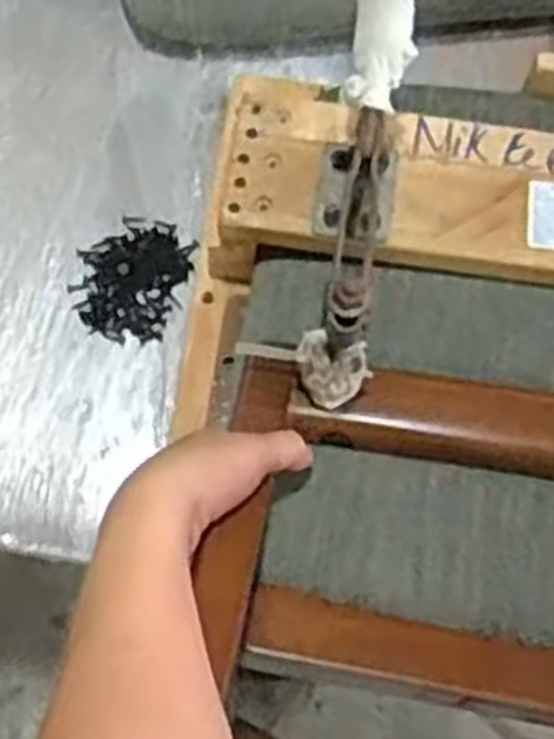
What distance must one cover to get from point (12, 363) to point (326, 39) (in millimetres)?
365

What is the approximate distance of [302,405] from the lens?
65.1 centimetres

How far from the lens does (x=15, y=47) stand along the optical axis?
32.87 inches

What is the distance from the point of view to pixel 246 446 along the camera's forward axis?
1.861 feet

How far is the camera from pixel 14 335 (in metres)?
0.757

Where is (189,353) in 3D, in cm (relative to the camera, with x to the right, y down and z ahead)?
(-6.5, -1.1, 74.5)

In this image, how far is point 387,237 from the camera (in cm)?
68.1

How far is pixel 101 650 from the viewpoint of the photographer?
426 mm

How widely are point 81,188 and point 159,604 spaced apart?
427mm

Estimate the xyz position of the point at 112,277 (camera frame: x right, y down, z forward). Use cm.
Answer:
(-12.6, -7.0, 77.3)

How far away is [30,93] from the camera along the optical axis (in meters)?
0.822

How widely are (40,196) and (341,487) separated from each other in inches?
13.47

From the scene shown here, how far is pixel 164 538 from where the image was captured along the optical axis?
499mm

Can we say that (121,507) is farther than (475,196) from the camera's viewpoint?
No

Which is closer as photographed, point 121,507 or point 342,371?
point 121,507

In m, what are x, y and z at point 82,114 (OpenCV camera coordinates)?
(-0.157, -0.204, 0.817)

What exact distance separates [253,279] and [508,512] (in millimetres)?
236

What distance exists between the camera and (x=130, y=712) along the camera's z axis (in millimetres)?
413

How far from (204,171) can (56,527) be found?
0.296 meters

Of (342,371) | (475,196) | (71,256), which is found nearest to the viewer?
(342,371)

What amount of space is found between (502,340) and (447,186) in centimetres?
10.7

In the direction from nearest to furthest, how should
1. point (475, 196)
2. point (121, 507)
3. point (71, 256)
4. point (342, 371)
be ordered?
1. point (121, 507)
2. point (342, 371)
3. point (475, 196)
4. point (71, 256)
